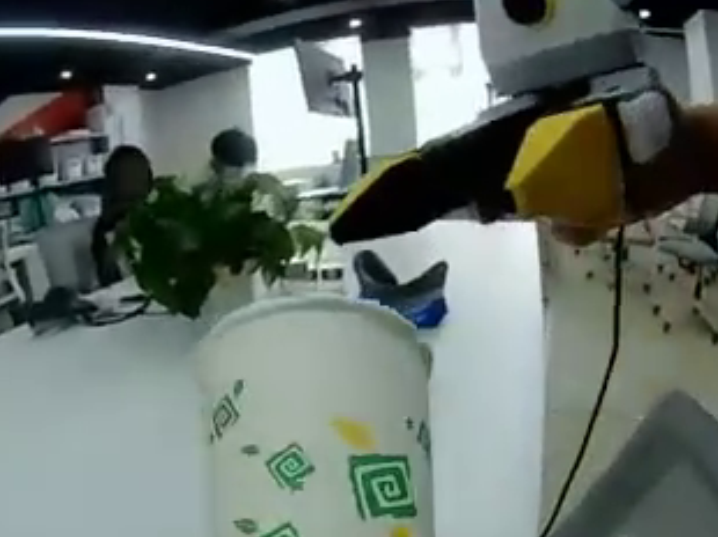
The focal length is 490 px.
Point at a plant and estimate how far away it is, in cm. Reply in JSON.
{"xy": [195, 232], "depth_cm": 76.5}
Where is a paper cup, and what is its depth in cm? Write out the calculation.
Location: (313, 383)
Opposite edges: (212, 477), (430, 471)
Span in the image = √((430 - 212)² + (477 - 471)²) = 218 px
Real span ≈ 4.8 cm
Depth = focal length × real span / span in the image = 490 × 4.8 / 218 = 10.8 cm
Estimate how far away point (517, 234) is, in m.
1.566
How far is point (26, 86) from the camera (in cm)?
472.5
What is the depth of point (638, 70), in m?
0.152
